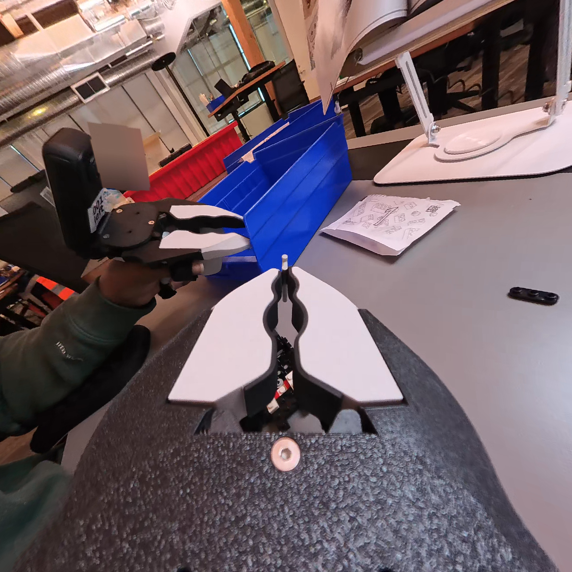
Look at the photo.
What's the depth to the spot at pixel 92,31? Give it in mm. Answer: 3904 mm
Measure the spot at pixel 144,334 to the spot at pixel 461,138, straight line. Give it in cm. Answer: 54.7 cm
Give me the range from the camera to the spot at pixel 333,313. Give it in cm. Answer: 9.4 cm
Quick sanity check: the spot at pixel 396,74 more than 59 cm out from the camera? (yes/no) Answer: Yes
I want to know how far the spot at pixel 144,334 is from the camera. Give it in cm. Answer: 37.0 cm
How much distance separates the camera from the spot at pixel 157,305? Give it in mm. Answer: 452 mm
